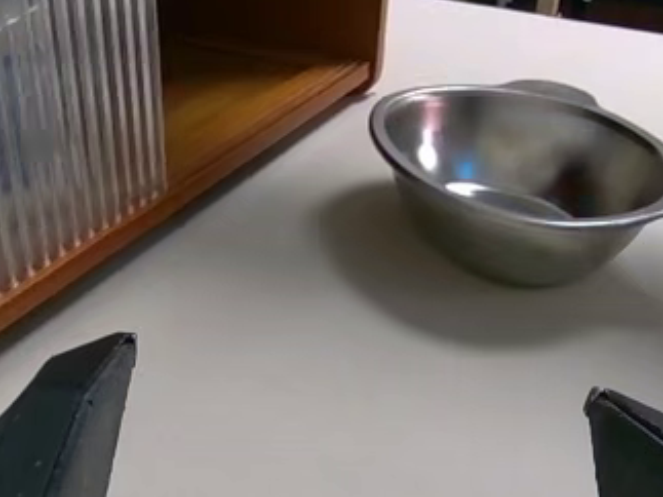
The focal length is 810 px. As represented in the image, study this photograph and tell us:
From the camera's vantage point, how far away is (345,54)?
50.5 centimetres

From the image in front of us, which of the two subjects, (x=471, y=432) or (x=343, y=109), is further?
(x=343, y=109)

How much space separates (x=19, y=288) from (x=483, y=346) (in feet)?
0.553

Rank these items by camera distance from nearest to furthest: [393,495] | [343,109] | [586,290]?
[393,495], [586,290], [343,109]

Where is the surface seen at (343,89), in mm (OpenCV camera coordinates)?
(7, -91, 480)

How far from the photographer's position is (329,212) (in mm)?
382

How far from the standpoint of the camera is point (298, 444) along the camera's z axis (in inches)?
9.83

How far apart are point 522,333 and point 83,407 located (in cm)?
24.4

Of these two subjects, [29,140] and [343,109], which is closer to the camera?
[29,140]

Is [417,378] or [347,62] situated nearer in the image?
[417,378]

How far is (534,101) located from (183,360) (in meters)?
0.212

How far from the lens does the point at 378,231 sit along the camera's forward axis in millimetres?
368

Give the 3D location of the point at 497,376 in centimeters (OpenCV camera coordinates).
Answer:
(5.9, 4.6, 28.4)

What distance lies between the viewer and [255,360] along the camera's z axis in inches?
11.25

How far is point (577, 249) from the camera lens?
1.022ft

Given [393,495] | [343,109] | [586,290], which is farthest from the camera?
[343,109]

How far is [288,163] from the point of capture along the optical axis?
1.401ft

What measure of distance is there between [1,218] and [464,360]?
16.8cm

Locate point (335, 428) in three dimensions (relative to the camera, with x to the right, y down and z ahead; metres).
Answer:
(0.001, 0.058, 0.257)

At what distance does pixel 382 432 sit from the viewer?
25.6 cm

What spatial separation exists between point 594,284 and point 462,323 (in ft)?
0.219

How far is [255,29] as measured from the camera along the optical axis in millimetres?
520

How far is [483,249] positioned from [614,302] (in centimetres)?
5.8
